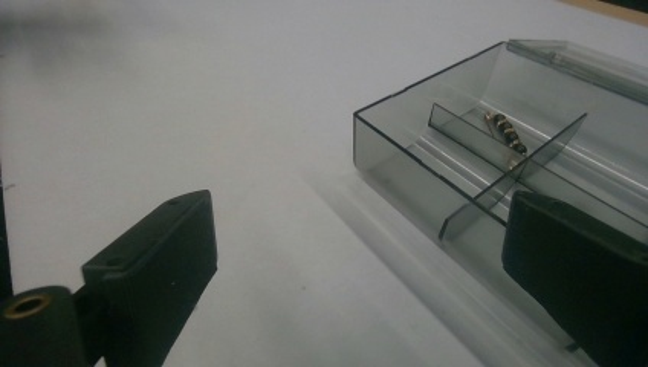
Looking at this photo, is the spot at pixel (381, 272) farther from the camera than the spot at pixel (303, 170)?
no
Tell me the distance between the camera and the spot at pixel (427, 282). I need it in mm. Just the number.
147
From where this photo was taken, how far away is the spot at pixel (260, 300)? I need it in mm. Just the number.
143
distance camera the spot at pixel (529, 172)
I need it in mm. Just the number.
174
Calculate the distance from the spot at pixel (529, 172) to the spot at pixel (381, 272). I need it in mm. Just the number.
98
